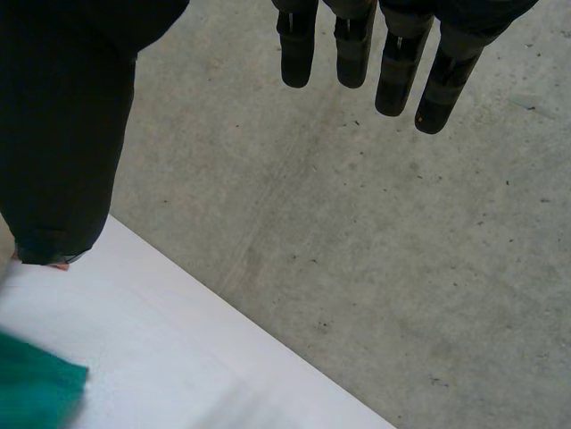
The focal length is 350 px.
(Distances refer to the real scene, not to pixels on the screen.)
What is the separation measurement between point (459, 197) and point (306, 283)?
12.02 inches

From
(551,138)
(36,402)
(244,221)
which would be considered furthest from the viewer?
(244,221)

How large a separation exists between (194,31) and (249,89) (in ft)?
0.637

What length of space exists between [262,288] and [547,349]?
47.3cm

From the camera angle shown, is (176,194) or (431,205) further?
(176,194)

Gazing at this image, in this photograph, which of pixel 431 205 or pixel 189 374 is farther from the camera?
pixel 431 205

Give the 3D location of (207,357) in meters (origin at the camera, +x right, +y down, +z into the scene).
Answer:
(-0.108, 0.208, 0.503)

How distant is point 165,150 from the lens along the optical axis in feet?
2.529

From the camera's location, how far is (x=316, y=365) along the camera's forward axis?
2.120 feet

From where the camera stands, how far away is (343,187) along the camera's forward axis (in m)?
0.642

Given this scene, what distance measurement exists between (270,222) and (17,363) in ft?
1.443

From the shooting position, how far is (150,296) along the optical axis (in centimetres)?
57.5

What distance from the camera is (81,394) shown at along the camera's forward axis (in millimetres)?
342

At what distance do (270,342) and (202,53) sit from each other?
0.607m

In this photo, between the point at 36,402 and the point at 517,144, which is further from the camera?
the point at 517,144

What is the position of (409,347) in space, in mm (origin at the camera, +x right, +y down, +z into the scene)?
(217, 231, 596)

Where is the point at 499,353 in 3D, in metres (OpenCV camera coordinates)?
(0.344, 0.225, 0.552)

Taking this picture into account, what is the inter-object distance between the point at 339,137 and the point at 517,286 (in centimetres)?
38.1

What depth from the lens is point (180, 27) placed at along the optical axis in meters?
0.768

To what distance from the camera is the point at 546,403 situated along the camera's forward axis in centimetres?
53.0

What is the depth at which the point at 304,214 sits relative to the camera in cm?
66.4

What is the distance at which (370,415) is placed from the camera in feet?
1.936

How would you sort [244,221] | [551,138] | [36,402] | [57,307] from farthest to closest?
[244,221], [551,138], [57,307], [36,402]
